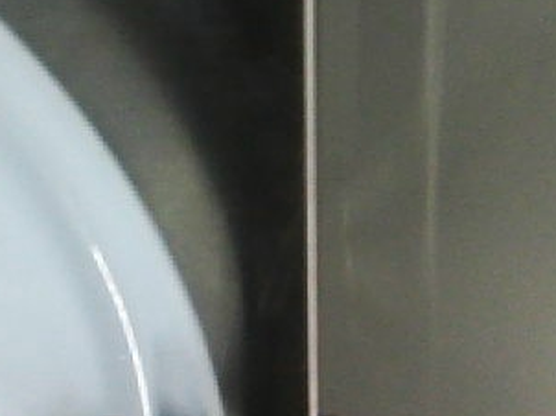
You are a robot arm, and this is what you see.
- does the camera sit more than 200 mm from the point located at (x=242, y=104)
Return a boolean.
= false
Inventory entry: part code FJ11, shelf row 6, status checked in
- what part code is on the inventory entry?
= FJ11
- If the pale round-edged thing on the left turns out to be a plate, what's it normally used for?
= A plate is normally used for serving and eating food.
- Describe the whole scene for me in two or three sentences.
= A pale bluish-white object with a curved edge and a bright glossy streak fills the left side, with a dark shadow beside it. A thin light vertical line runs from top to bottom, and to its right is a plain grey-brown surface with faint vertical streaks. The image is soft and low in detail.
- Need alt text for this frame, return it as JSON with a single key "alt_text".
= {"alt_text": "Blurry close-up of a pale, glossy curved rim beside a grey-brown surface split by a thin light vertical line"}
